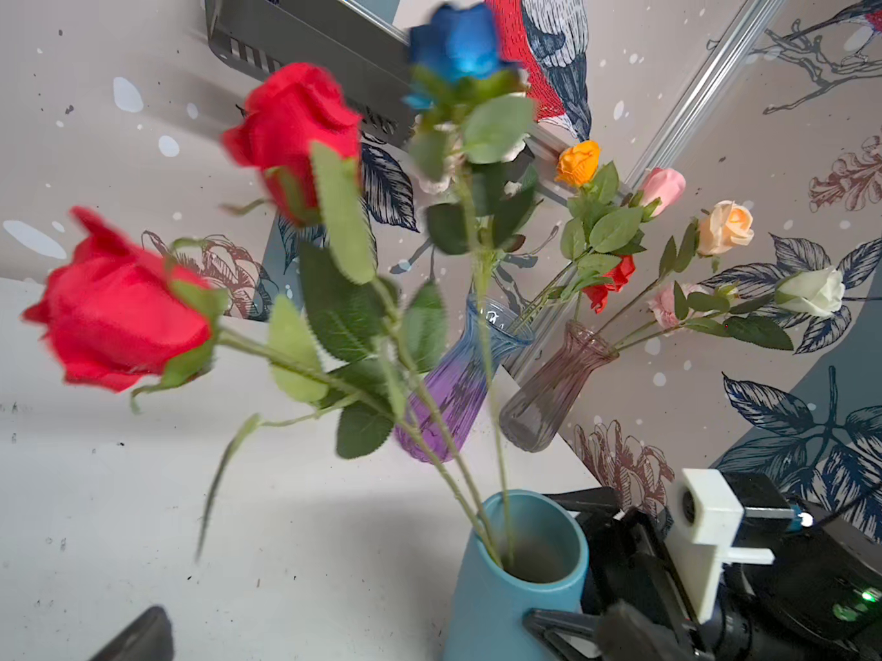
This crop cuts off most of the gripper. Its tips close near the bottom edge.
Relative to my fingertips, how far to the side is the teal vase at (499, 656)? (Unit: millimeters)
79mm right
How far above or below the gripper's pointing line does the teal vase sit in the in-hand camera? (Unit: millimeters)
201mm down
From the camera, how far is the teal vase? (Unit: millimeters)
293mm
